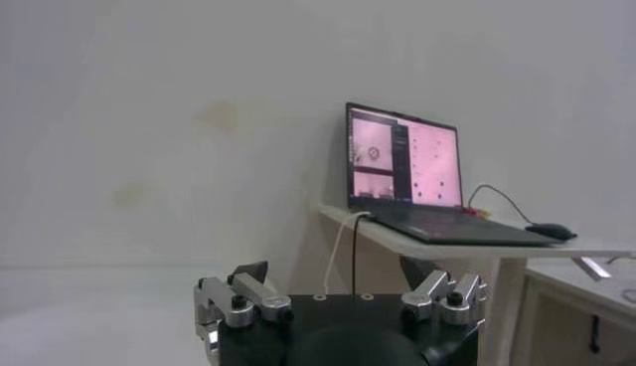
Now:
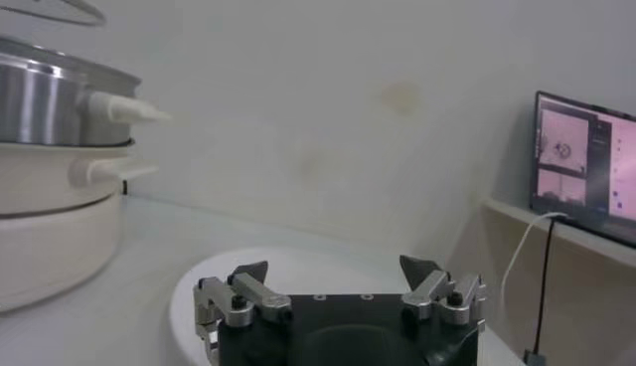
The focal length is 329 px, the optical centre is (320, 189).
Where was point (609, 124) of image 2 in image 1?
[406, 127]
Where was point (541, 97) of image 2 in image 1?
[350, 108]
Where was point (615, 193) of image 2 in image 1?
[416, 184]
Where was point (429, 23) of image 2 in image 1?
[239, 41]
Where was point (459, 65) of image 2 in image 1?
[275, 81]
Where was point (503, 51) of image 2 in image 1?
[314, 67]
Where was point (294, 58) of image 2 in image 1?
[90, 79]
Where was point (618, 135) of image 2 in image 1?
[414, 136]
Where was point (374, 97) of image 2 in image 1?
[191, 117]
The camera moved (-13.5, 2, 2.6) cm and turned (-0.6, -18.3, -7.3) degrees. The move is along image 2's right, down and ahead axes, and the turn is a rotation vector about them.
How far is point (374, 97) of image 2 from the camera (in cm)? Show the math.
Match in image 1: (191, 117)
Lens distortion: small
Without the rotation = (191, 117) rotated by (0.6, 18.3, 7.3) degrees = (311, 110)
Parallax in x = 311 - 374 = -63 px
Pixels from centre = 311 - 320 = -9 px
Depth = (focal length · move right - pixels from centre · move ahead) / parallax = (329 · (-13.5) - (-9) · 2.6) / (-63) = (-4441.5 - (-23.4)) / (-63) = -4418.1 / (-63) = 70.1 cm
